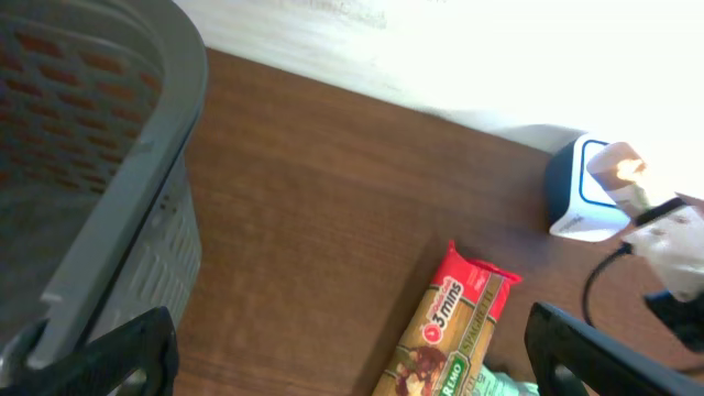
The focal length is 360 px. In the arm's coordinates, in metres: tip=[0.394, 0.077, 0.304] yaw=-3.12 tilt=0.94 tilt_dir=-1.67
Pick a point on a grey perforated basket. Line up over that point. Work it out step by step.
Grey perforated basket: pixel (103, 67)
Where the gripper would land: (299, 368)
Gap right in the picture: about -0.148 m
Gap up in the picture: about 0.163 m
Picture right, in the arm's axes = (cos(yaw), sin(yaw)) = (cos(-3.12), sin(-3.12)) = (-1.000, -0.022)
Picture up, in the arm's axes = (-sin(yaw), cos(yaw)) = (0.022, -1.000)
Move = gap right * picture right + gap up * picture up = -0.148 * (-1.000, -0.022) + 0.163 * (0.022, -1.000) = (0.152, -0.160) m
Goal = tip + move = (0.394, 0.077) + (0.152, -0.160) = (0.546, -0.083) m
Distance to move = sqrt(0.152^2 + (-0.160)^2) = 0.221 m
Lined up before the move (within 0.02 m)? 0.221 >= 0.02, so no
